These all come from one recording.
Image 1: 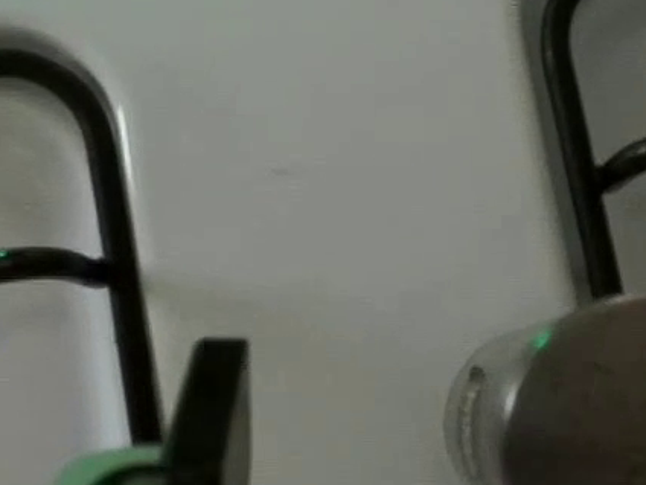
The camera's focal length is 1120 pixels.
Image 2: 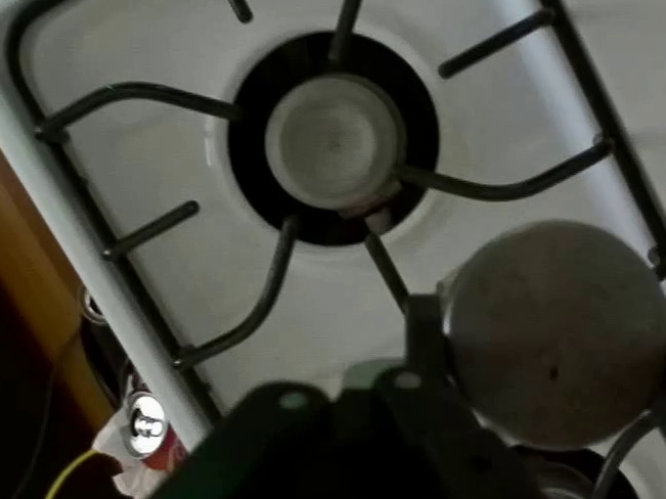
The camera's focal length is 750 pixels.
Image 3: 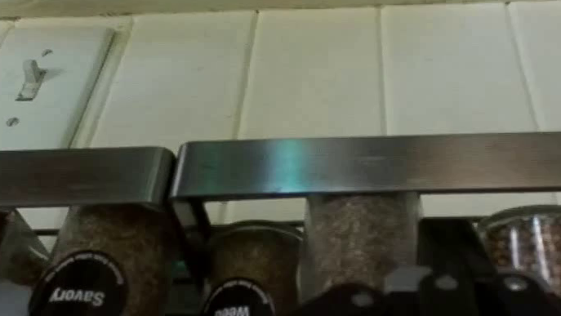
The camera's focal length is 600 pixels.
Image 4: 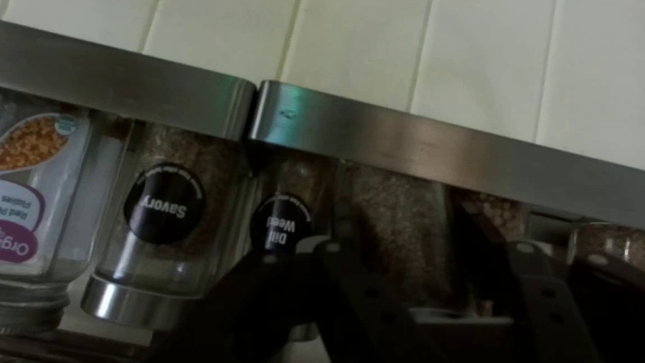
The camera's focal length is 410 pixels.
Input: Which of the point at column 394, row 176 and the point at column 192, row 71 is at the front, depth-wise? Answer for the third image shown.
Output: The point at column 394, row 176.
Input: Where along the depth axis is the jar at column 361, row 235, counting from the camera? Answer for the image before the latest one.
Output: About 18.6cm.
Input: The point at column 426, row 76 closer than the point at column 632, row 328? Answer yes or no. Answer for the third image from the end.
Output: No.
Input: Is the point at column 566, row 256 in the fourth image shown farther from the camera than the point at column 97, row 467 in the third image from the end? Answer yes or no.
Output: No.
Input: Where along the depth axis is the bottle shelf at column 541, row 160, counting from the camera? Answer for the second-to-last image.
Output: About 19.4cm.
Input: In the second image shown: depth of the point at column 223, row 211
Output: About 37.4cm.
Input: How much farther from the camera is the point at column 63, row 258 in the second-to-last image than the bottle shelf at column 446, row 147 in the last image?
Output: 4.1cm.
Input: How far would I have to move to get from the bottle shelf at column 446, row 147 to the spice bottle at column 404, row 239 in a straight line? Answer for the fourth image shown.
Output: About 4.1cm.
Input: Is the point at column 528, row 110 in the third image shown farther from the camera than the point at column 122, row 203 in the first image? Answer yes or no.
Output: Yes.
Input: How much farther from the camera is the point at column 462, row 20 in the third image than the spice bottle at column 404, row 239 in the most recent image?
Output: 23.7cm.
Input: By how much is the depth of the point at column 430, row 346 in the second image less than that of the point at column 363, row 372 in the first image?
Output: 11.4cm.
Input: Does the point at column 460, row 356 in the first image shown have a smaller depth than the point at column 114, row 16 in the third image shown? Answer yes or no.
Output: Yes.
